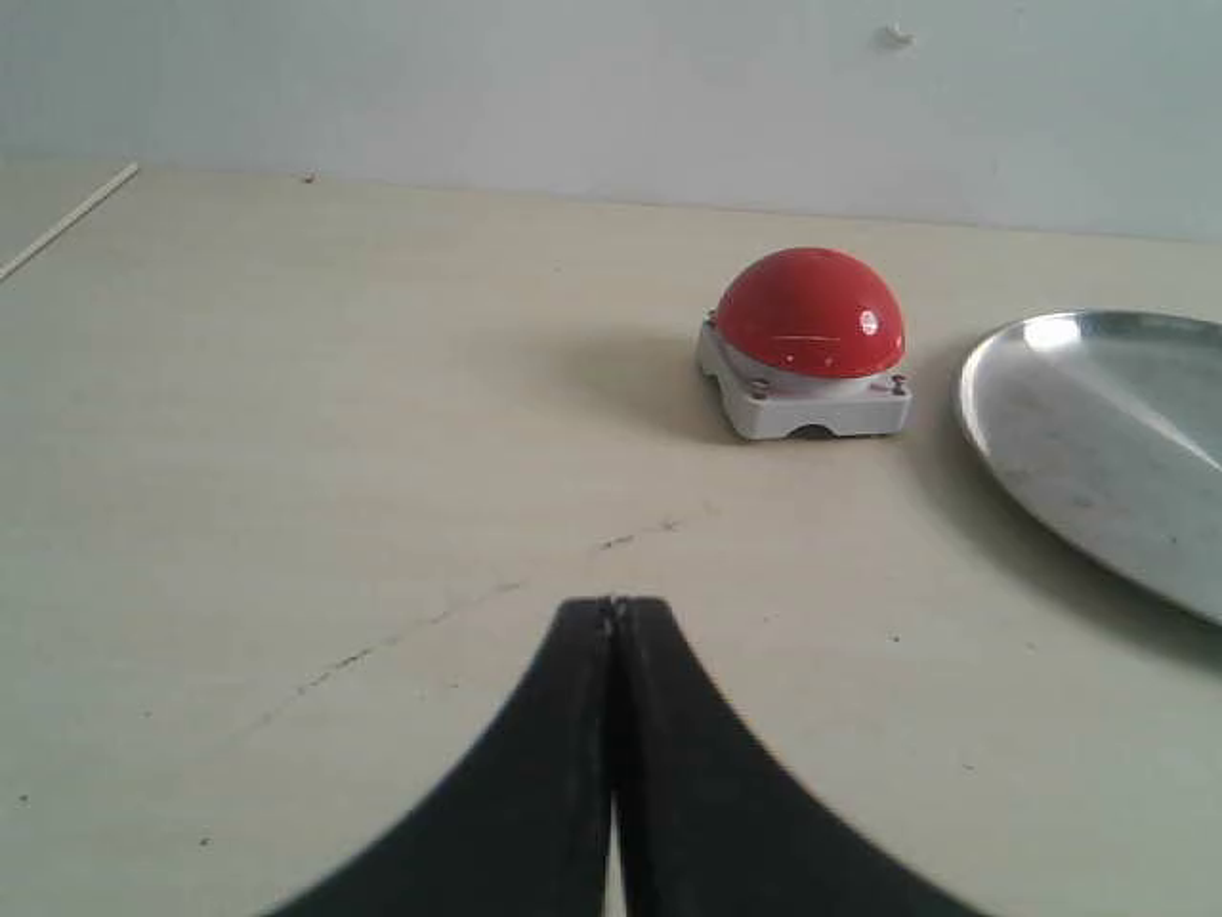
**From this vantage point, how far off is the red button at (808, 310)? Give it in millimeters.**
Measured from the camera, the red button at (808, 310) is 446 mm away.

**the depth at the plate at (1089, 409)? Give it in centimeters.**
From the lens, the plate at (1089, 409) is about 50.2 cm away.

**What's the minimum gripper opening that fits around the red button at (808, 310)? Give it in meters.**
For the red button at (808, 310), the width is 0.090 m.

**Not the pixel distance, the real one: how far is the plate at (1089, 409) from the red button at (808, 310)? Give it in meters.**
The 3D distance between the plate at (1089, 409) and the red button at (808, 310) comes to 0.175 m.

